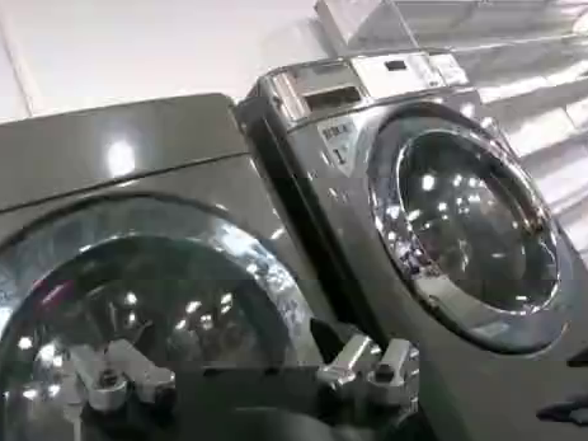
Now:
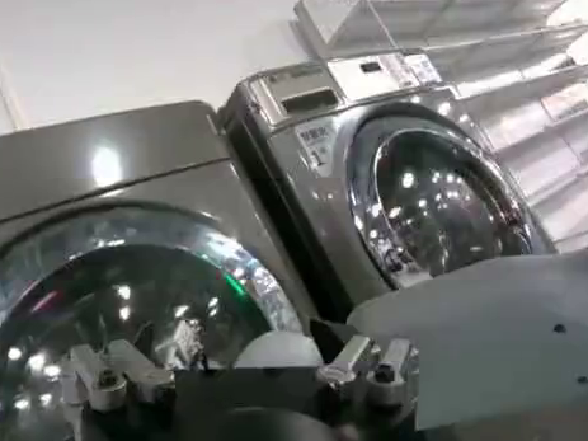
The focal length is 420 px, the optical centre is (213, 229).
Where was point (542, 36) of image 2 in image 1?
[569, 41]
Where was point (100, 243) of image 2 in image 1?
[115, 234]
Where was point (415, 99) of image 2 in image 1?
[439, 100]
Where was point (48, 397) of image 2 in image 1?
[57, 388]
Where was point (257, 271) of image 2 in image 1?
[272, 268]
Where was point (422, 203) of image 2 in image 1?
[442, 207]
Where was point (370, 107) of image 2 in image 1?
[393, 106]
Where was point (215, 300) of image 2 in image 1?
[228, 296]
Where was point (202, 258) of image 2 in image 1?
[217, 253]
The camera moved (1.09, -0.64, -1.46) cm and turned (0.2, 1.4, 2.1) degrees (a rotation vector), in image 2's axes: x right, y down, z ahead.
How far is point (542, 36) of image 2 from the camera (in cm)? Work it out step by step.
Match in image 1: (569, 41)
Lens distortion: small
With the camera's turn undone = (569, 41) rotated by (-0.2, -1.4, -2.1) degrees = (544, 34)
Parallax in x = 544 - 542 = 2 px, too small to triangulate
Depth by eye ≈ 315.2 cm
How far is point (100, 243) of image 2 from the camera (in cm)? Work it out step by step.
Match in image 1: (115, 234)
Lens distortion: small
With the camera's turn undone = (115, 234) rotated by (-0.2, -1.4, -2.1) degrees = (104, 239)
Parallax in x = 104 - 100 = 4 px, too small to triangulate
Depth by eye ≈ 60.0 cm
